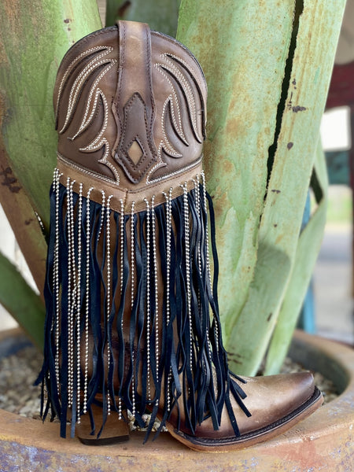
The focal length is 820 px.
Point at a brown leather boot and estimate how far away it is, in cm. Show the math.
Location: (144, 257)
Edges: (103, 31), (178, 440)
Size in pixels = √((178 − 103)² + (440 − 31)²) = 416 px
Physical size ≈ 37.3 cm
Distance = focal length × physical size ÷ size in pixels = 820 × 37.3 ÷ 416 = 73.5 cm
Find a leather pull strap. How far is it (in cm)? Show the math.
Location: (134, 101)
Edges: (134, 23), (135, 182)
Size in pixels = √((135 − 134)² + (182 − 23)²) = 159 px
Physical size ≈ 13.7 cm
Distance = focal length × physical size ÷ size in pixels = 820 × 13.7 ÷ 159 = 70.7 cm
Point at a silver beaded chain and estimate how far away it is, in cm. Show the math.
Location: (79, 304)
Edges: (79, 422), (81, 183)
Size in pixels = √((81 − 79)² + (422 − 183)²) = 239 px
Physical size ≈ 21.3 cm
Distance = focal length × physical size ÷ size in pixels = 820 × 21.3 ÷ 239 = 73.1 cm
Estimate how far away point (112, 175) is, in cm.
71.9
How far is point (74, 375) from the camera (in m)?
0.749
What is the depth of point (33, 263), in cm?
90.7
